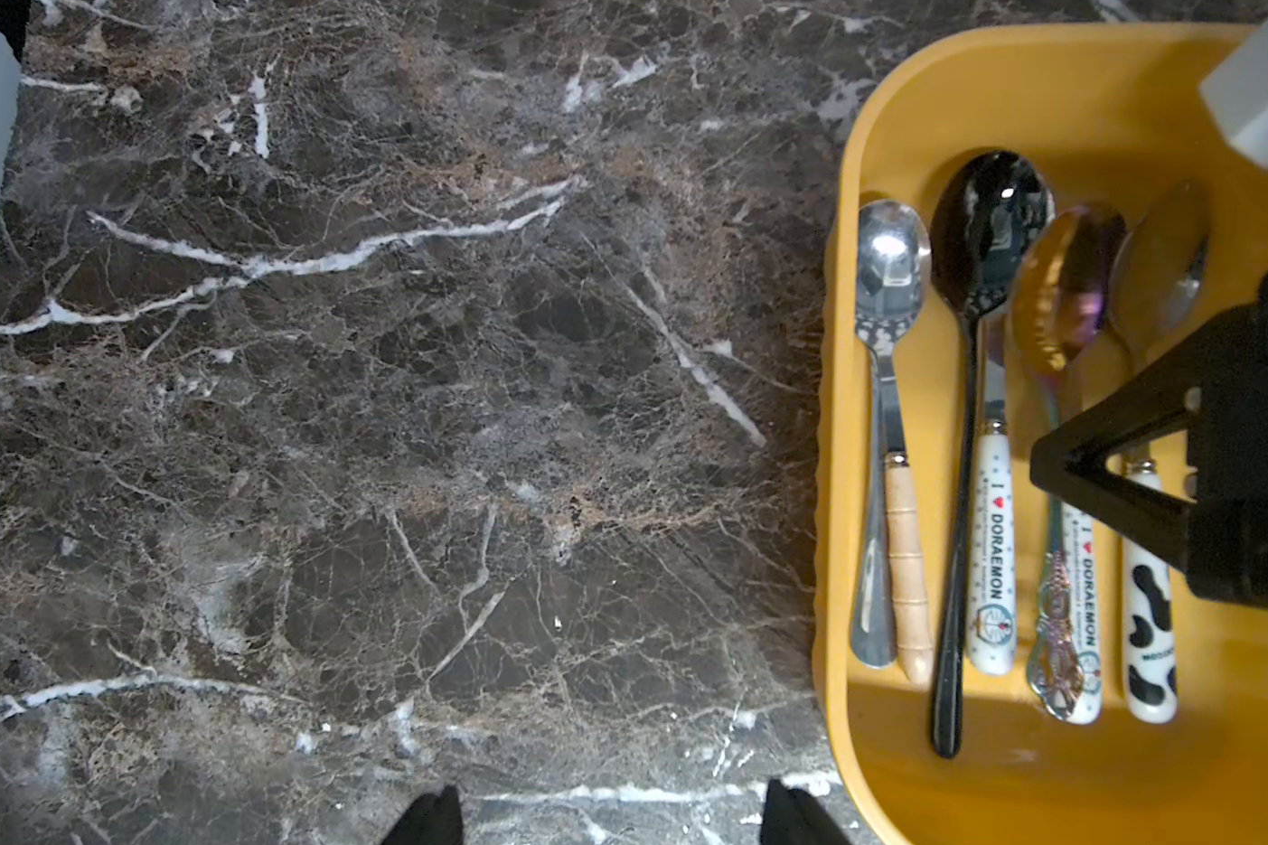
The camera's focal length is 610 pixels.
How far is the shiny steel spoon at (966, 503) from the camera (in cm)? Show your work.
Real span ≈ 21.0 cm
Edges: (944, 757), (998, 150)
Apparent span = √((998 - 944)² + (757 - 150)²) = 609 px
Distance = focal length · real span / apparent span = 610 · 21.0 / 609 = 21.0 cm
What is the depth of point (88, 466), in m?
0.27
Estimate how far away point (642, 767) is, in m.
0.24
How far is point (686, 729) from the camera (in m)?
0.24
